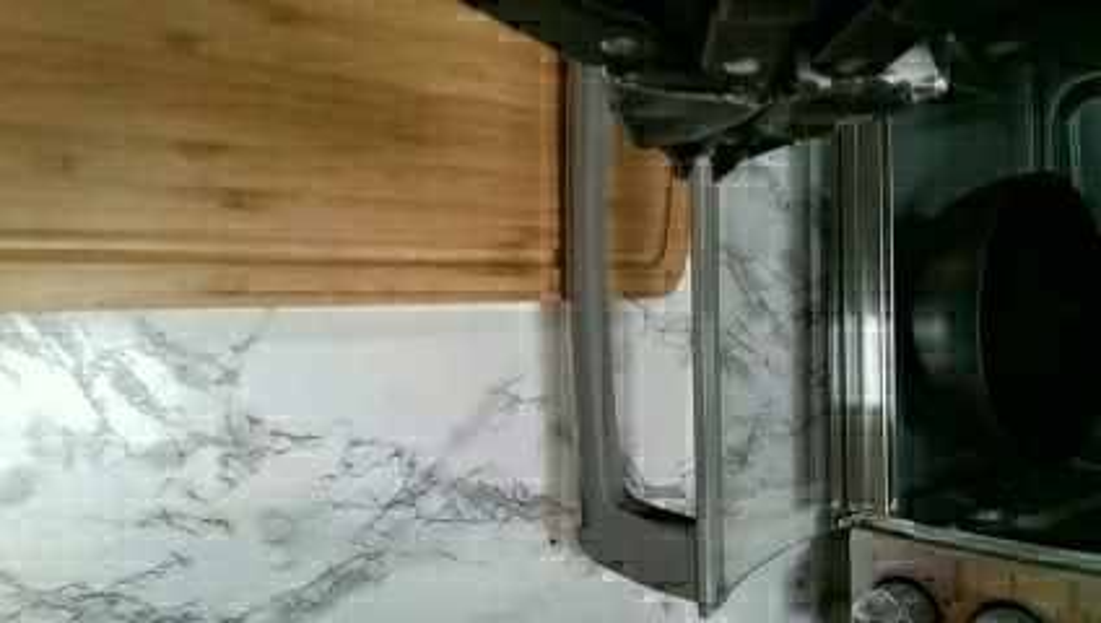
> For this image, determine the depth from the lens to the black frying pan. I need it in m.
0.476
